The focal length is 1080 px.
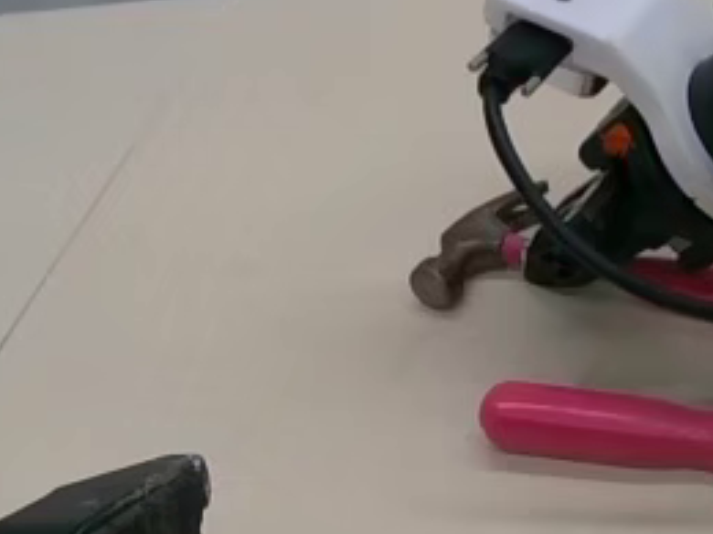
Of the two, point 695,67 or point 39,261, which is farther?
point 39,261

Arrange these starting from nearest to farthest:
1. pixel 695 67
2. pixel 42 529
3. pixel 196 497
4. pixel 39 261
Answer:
pixel 42 529 → pixel 196 497 → pixel 695 67 → pixel 39 261

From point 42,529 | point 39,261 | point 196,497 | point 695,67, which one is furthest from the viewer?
point 39,261

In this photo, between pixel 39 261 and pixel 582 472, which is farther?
pixel 39 261

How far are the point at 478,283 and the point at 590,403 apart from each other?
99 millimetres

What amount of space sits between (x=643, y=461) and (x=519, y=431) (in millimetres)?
41

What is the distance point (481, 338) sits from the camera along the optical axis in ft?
1.31

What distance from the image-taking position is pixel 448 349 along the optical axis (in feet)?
1.30

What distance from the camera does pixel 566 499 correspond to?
13.02 inches

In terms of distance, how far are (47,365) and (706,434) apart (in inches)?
10.47

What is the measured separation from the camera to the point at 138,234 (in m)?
0.51

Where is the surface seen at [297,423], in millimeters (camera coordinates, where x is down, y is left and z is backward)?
(56, 20, -387)

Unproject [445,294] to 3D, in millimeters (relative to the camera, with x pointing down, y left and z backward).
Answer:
(11, -34, -409)

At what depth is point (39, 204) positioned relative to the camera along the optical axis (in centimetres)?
55.8

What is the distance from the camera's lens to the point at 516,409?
34.2 centimetres

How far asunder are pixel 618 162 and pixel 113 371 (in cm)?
21.4

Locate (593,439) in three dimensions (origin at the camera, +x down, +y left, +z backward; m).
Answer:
(0.055, -0.075, -0.332)

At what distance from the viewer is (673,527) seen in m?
0.31

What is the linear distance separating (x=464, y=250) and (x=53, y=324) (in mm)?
180

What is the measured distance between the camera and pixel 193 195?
0.53 metres

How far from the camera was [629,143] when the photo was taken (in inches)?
13.22

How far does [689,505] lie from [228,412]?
171 mm
